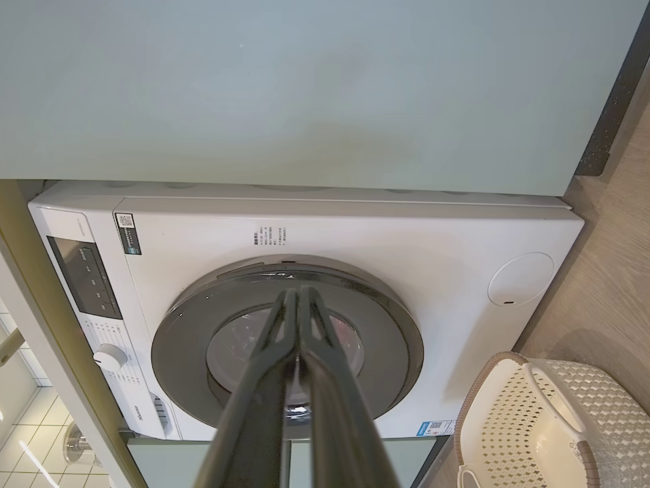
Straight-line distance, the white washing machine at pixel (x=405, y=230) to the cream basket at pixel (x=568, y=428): 30.4 centimeters.
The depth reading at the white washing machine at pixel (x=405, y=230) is 49.2 centimeters.
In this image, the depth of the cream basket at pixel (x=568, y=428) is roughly 39.9 centimeters.
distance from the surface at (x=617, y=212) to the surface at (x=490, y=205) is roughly 18.5 centimeters
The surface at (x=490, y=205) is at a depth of 52.0 centimeters.
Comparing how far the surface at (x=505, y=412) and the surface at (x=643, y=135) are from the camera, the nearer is the surface at (x=643, y=135).
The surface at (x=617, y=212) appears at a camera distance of 51.4 centimeters.
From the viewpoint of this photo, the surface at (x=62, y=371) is 55.0 centimeters away.
